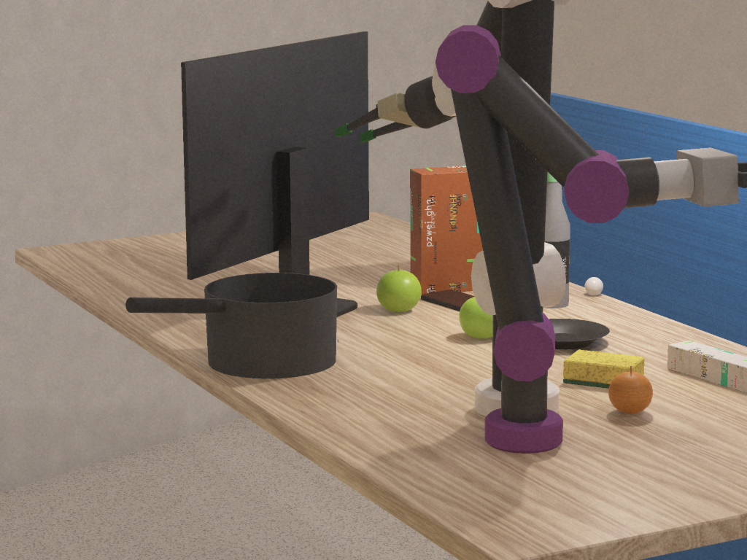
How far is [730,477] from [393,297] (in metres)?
0.917

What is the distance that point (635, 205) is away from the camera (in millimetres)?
2285

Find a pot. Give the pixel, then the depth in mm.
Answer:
(262, 326), 2721 mm

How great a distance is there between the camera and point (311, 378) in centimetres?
274.0

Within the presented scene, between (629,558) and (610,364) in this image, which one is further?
(610,364)

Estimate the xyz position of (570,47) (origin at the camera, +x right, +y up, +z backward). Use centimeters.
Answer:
(64.7, 76.4, -611.6)

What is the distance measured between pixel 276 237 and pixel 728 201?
0.990 metres

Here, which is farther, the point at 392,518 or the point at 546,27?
the point at 392,518

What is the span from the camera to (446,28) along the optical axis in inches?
243.61

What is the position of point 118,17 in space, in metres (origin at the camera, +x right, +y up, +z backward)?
(-0.703, 0.725, -5.147)

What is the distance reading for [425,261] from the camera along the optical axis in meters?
3.236

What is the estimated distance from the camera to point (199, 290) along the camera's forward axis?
3.290m

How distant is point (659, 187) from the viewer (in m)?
2.276

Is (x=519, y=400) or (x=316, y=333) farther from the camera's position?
(x=316, y=333)

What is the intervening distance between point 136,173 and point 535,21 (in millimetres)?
3002

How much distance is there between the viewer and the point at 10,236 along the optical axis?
4.985 m

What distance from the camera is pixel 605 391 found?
2665mm

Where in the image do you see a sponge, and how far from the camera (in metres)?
(599, 367), 2.680 metres

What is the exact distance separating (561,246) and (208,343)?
2.190 ft
